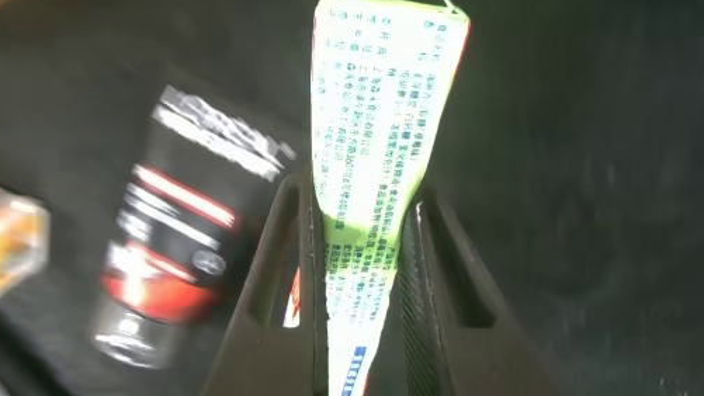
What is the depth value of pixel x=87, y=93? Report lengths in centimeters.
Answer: around 20.6 centimeters
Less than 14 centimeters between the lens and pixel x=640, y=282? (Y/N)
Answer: N
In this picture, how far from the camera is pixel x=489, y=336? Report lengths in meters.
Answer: around 0.077 meters
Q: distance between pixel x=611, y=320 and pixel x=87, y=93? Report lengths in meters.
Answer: around 0.259 meters
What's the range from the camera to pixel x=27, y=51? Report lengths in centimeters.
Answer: around 20.2 centimeters
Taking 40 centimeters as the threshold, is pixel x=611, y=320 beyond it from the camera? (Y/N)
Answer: N
